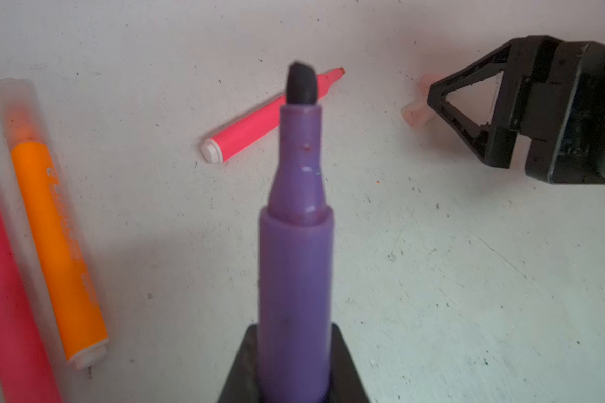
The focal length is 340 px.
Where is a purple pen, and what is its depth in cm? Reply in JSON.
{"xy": [297, 215], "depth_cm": 6.0}
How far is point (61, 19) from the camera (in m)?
0.21
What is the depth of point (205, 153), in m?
0.19
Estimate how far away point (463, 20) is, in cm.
35.2
